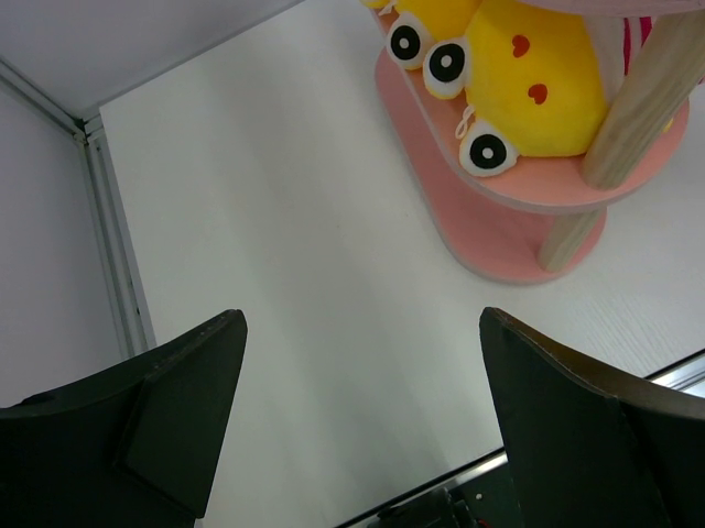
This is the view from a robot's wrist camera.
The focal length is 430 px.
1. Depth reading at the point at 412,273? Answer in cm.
49.9 cm.
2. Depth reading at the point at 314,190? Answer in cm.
56.4 cm.
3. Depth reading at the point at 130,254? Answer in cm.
59.4 cm.
